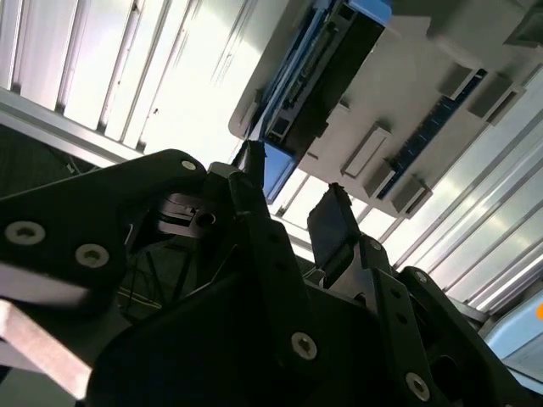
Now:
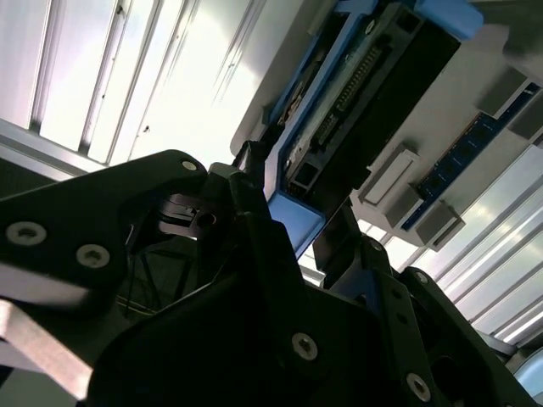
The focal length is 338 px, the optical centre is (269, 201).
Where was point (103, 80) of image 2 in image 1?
[119, 69]
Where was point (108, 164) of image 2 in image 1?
[121, 142]
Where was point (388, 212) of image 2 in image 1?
[366, 185]
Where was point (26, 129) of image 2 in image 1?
[52, 110]
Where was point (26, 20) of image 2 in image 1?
[56, 16]
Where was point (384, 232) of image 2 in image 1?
[365, 205]
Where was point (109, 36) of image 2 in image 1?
[125, 30]
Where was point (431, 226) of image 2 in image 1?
[403, 196]
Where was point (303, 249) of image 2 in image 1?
[279, 182]
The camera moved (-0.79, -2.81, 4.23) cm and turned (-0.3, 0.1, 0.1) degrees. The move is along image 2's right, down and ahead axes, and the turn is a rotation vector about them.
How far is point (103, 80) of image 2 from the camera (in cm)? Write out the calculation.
Match in image 1: (119, 69)
Lens distortion: small
Without the rotation = (119, 69) rotated by (0.3, -0.1, -0.1) degrees = (118, 67)
Parallax in x = 118 − 103 = 15 px
Pixels from centre = 118 − 269 = -151 px
Depth = (focal length × move right − pixels from centre × move ahead) / parallax = (338 × (-0.79) − (-151) × 4.23) / 15 = (-267.02 − (-638.73)) / 15 = 371.71 / 15 = 24.8 cm
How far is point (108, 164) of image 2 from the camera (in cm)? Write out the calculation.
Match in image 1: (121, 142)
Lens distortion: small
Without the rotation = (121, 142) rotated by (0.3, -0.1, -0.1) degrees = (120, 140)
Parallax in y = 140 − 164 = -24 px
Pixels from centre = 140 − 201 = -61 px
Depth = (focal length × move down − pixels from centre × move ahead) / parallax = (338 × (-2.81) − (-61) × 4.23) / (-24) = (-949.78 − (-258.03)) / (-24) = -691.75 / (-24) = 28.8 cm
